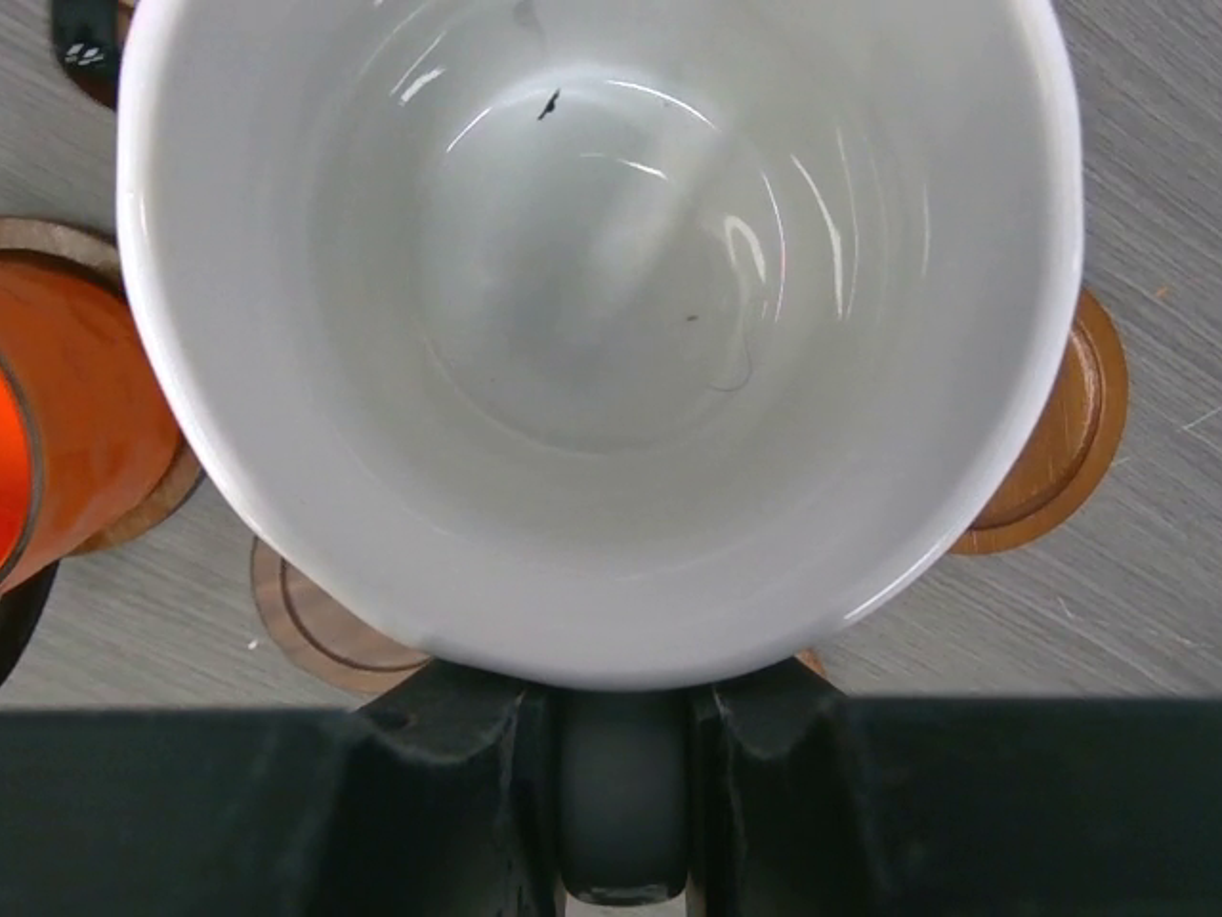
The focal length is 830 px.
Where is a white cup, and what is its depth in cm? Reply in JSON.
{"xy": [604, 268], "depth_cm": 13.5}
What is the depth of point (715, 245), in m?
0.13
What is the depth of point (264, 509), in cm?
8.3
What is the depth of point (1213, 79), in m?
0.29
